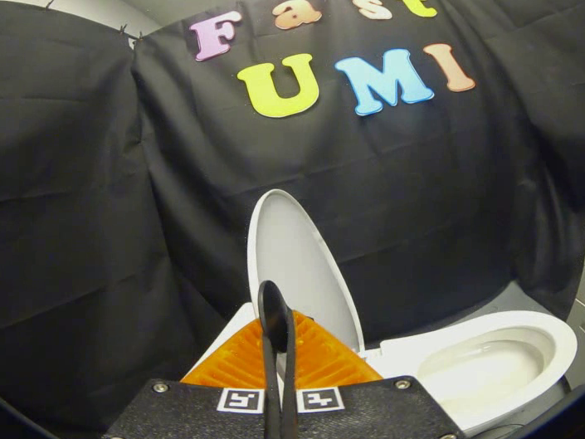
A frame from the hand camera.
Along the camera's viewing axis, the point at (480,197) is 959mm out.
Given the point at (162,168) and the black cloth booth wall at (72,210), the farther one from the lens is the point at (162,168).
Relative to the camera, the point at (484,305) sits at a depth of 965mm.
